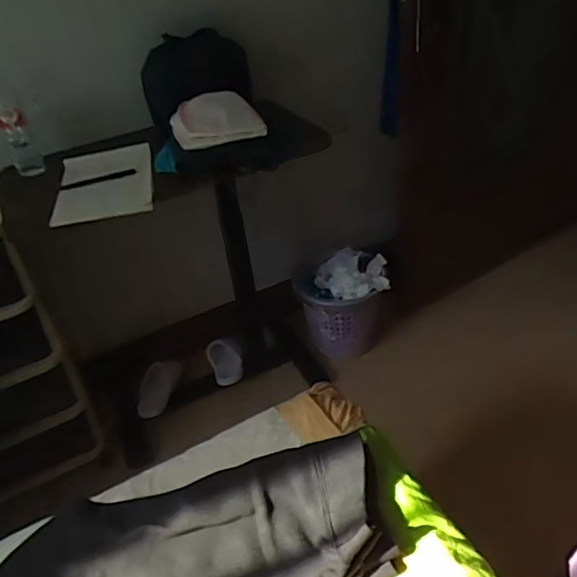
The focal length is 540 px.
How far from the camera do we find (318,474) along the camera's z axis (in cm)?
73.6

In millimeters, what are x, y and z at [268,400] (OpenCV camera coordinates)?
(-65, 372, 1790)

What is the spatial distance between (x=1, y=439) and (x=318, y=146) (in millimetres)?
1014

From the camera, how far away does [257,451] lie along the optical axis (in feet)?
2.800

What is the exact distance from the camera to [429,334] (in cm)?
210.9

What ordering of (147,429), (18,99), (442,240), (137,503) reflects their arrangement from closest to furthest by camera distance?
1. (137,503)
2. (18,99)
3. (147,429)
4. (442,240)

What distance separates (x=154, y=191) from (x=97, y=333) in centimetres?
72.8

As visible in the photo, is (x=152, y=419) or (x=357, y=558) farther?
(x=152, y=419)

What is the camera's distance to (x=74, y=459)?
58.21 inches

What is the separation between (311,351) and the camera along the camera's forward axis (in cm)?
212.3

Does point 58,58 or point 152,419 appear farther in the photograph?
point 152,419

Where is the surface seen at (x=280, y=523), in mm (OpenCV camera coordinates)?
(-11, 306, 704)

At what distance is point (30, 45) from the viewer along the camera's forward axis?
1.073 metres

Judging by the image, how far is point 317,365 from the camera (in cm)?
211.6

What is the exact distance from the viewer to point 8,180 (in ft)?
4.130

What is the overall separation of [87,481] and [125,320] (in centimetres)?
47.9

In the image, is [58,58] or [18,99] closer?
[58,58]

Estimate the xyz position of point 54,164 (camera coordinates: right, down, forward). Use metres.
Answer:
(-0.559, -0.297, 1.288)

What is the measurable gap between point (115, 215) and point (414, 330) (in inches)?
51.78

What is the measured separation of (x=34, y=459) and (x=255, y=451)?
2.660ft

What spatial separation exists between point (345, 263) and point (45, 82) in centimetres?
99.5

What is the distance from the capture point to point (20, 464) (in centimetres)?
133.4

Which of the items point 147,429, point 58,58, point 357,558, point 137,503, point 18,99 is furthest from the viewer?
point 147,429
